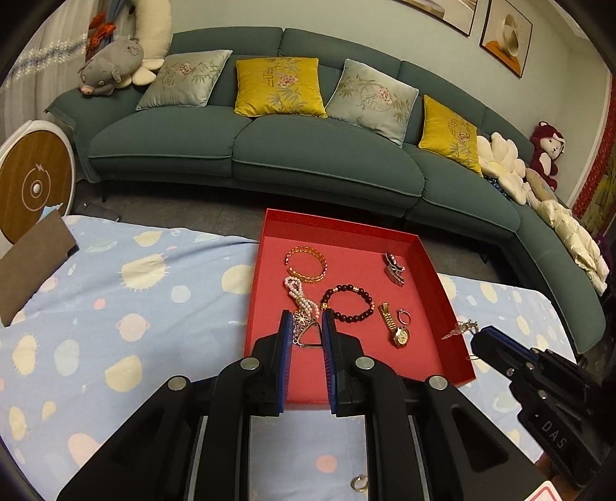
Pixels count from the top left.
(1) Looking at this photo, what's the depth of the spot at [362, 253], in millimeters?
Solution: 361 millimeters.
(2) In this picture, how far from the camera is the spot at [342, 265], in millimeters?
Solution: 335 millimeters.
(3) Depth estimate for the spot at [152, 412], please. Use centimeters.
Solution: 5.1 centimeters.
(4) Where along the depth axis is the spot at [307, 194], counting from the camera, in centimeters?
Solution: 83.3 centimeters.
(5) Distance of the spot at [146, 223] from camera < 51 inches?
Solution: Yes.
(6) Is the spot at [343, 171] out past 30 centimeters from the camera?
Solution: Yes.
